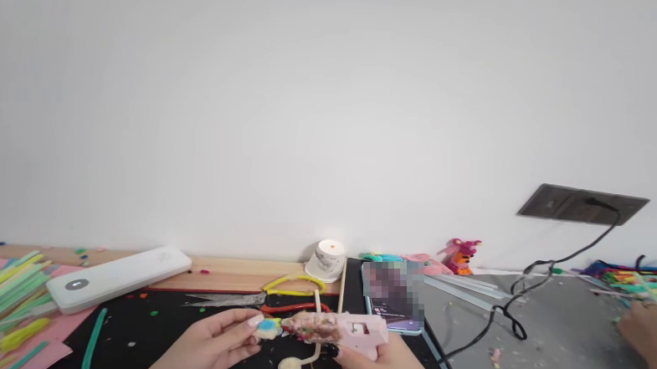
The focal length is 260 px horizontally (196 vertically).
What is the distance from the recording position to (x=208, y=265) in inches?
17.54

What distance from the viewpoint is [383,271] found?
483mm

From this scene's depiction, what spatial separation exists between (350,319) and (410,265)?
0.873 ft

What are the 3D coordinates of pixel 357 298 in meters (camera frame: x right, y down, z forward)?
(0.048, 0.242, 0.409)

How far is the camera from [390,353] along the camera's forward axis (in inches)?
10.24

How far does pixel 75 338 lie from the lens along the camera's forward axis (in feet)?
0.984

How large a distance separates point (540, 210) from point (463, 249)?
0.170 m

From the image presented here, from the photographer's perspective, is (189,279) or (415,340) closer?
(415,340)

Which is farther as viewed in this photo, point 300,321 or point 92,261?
point 92,261

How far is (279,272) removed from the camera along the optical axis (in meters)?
0.456

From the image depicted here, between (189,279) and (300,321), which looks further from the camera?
(189,279)

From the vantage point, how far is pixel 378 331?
0.825 feet

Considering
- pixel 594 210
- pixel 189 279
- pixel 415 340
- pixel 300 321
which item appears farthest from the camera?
pixel 594 210

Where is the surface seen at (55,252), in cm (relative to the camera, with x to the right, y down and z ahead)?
(-42.9, 14.5, 42.7)

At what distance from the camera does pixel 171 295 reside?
0.375 meters

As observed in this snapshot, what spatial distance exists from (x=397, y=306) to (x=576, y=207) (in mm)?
423

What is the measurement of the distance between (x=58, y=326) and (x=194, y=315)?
142mm

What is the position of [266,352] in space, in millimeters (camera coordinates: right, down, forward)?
(-74, 272, 314)

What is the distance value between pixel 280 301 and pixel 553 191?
522 mm

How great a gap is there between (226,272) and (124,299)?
0.435ft

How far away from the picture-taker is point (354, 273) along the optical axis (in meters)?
0.461

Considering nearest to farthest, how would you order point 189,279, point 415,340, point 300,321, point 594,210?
point 300,321, point 415,340, point 189,279, point 594,210

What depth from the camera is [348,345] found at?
26.0 cm
